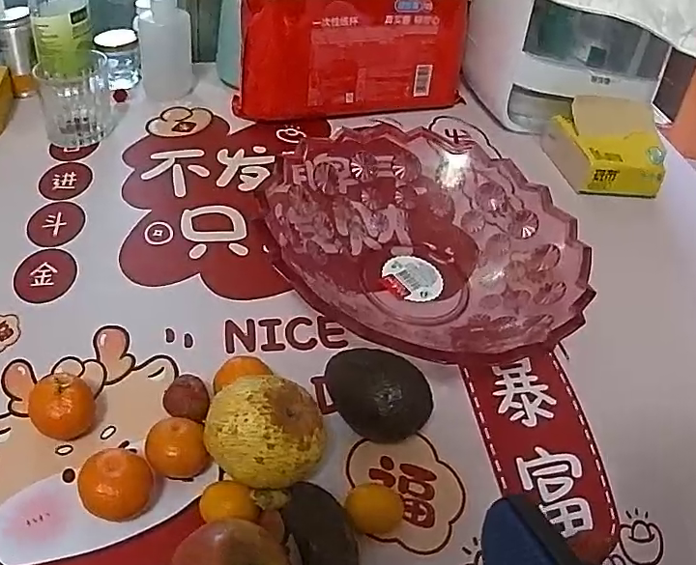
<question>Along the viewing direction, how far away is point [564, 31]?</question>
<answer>639 mm</answer>
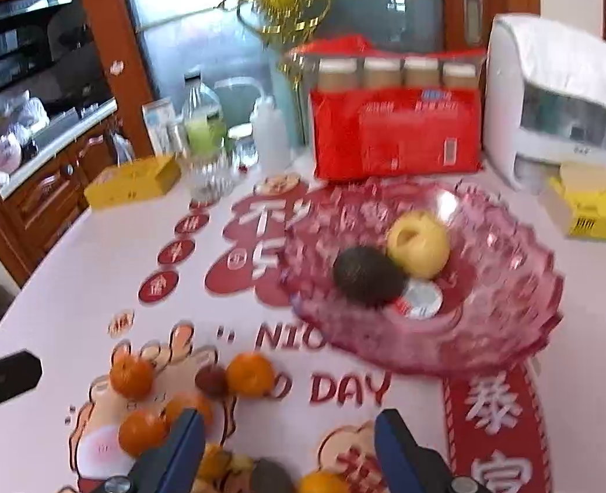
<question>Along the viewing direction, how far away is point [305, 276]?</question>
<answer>334 mm</answer>
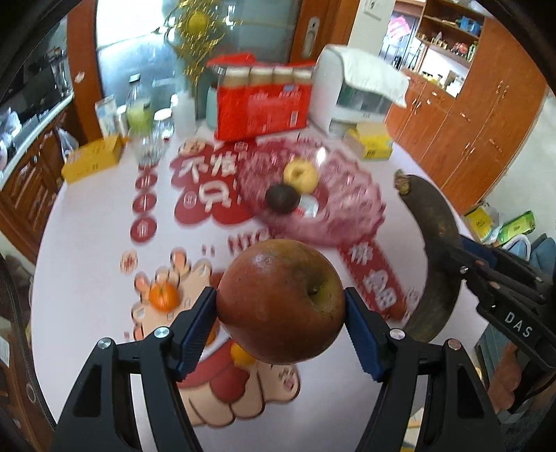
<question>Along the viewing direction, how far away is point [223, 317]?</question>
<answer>94 mm</answer>
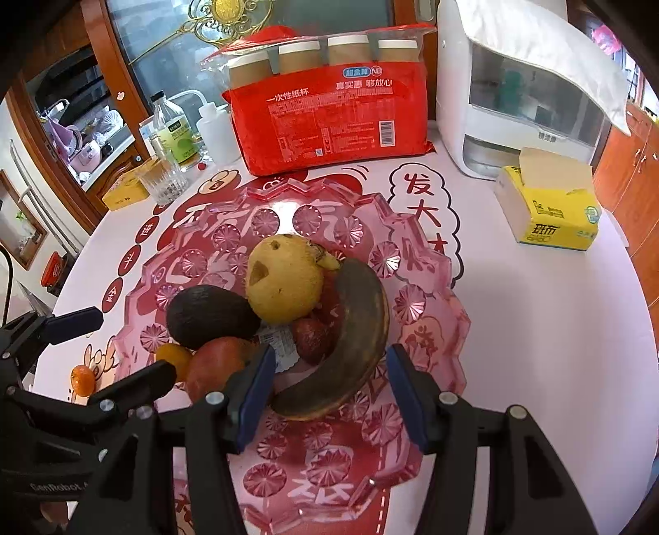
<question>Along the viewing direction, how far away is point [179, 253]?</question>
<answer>218 mm</answer>
